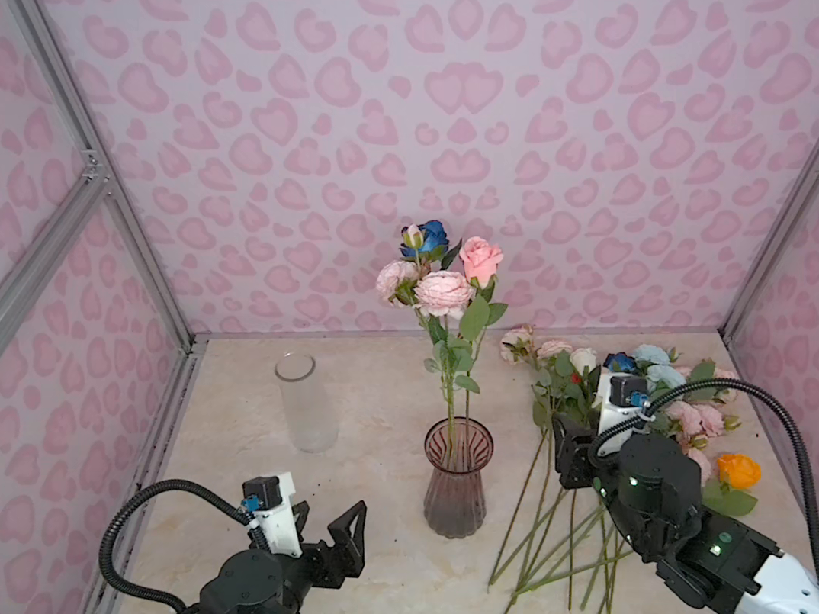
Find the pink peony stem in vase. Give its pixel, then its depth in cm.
(435, 294), 72.0 cm
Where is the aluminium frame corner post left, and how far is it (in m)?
(55, 58), 0.815 m
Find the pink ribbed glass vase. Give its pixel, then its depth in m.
(458, 448), 0.848 m
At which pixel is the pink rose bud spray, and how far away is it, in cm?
(519, 344), 116.7 cm
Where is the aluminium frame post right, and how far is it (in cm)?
(798, 202), 100.2 cm
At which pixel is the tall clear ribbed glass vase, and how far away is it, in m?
(297, 367), 0.918 m
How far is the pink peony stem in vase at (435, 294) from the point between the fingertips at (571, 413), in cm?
23.3
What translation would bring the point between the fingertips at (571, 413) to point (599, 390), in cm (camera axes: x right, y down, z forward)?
0.7, -3.1, -9.6
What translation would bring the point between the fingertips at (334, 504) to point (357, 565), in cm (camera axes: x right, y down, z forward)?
3.8, 5.1, -7.9
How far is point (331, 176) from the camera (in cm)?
99.9
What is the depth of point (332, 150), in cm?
96.3
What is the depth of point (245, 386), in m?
1.17
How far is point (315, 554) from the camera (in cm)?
61.0
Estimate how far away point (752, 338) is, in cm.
121.2
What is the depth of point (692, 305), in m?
1.23
